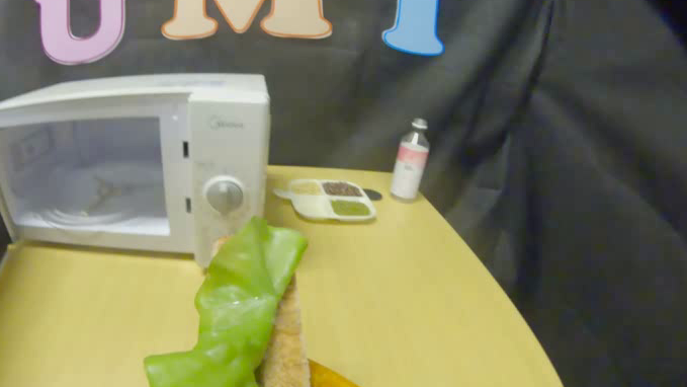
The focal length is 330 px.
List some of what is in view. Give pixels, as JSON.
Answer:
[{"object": "white microwave oven", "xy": [132, 158]}]

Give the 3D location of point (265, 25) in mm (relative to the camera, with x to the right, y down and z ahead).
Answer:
(-132, -398, 582)

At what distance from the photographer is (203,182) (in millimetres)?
319

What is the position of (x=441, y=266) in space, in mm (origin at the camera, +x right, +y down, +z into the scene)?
(163, 126, 496)

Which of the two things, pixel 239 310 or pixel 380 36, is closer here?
pixel 239 310

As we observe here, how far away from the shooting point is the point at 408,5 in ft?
2.031

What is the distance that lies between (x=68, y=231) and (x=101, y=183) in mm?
106

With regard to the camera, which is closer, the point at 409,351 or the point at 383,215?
the point at 409,351

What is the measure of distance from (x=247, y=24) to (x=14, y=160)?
0.519 m

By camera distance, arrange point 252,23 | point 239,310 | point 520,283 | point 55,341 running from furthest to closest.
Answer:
point 520,283 → point 252,23 → point 55,341 → point 239,310

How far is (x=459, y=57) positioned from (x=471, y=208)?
49.4 centimetres

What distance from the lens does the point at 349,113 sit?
725mm

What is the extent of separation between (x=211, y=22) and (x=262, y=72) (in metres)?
0.166

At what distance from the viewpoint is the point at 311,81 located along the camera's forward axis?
666mm

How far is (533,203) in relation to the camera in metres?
0.810

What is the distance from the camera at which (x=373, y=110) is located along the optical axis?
73.5 cm

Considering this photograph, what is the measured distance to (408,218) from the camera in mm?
629

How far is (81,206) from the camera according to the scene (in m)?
0.356
